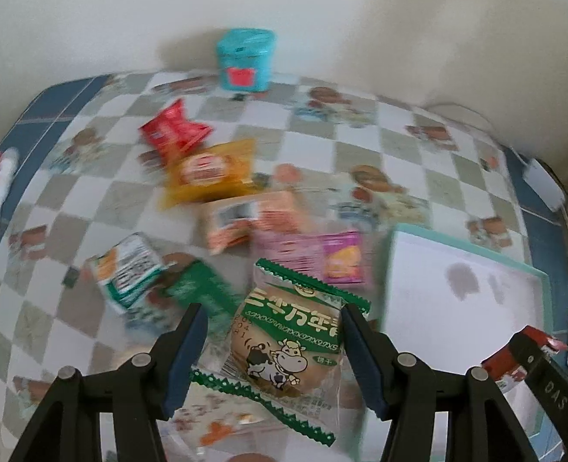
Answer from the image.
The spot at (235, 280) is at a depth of 0.243 m.
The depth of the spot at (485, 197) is 0.327 m.
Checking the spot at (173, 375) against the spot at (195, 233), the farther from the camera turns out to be the spot at (195, 233).
